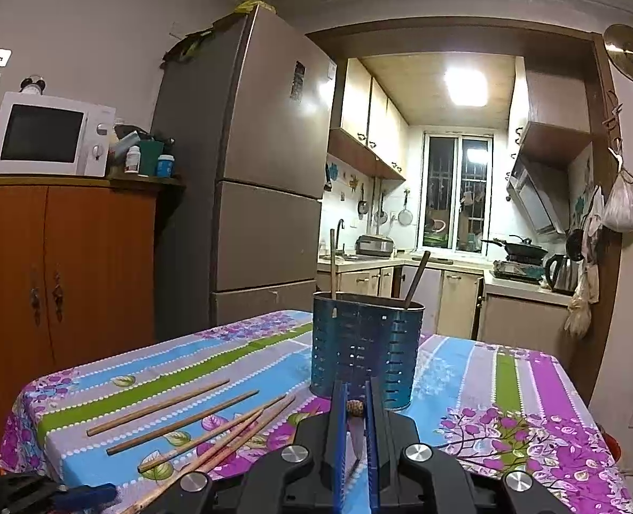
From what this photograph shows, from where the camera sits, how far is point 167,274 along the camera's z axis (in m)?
1.15

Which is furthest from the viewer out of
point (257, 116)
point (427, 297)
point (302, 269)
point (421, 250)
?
point (421, 250)

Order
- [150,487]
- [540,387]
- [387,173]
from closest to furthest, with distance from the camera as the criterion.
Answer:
[150,487], [540,387], [387,173]

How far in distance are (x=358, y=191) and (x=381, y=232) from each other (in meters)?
0.57

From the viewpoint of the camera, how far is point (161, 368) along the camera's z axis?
47.5cm

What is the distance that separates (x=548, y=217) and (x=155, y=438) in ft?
7.50

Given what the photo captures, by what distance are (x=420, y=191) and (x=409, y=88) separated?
123.3 centimetres

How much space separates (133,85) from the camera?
3.836ft

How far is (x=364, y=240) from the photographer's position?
330.9 centimetres

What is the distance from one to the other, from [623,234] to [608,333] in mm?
415

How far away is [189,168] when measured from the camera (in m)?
1.08

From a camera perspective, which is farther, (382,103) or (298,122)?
(382,103)

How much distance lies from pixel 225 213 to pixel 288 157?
0.36m

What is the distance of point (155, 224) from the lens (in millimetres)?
1209

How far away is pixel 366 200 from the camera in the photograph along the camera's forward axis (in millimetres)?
3478

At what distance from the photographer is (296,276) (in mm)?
1322

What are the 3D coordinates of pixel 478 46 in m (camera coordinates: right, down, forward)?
(0.797, -1.161, 1.330)

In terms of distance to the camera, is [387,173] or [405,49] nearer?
[405,49]

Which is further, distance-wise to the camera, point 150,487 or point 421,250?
point 421,250

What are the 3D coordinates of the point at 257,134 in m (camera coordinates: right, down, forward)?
(-0.205, -0.415, 1.053)

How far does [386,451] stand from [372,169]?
325.3 centimetres

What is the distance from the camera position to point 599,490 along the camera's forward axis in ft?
0.55

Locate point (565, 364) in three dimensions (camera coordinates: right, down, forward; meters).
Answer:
(1.230, 0.496, 1.226)
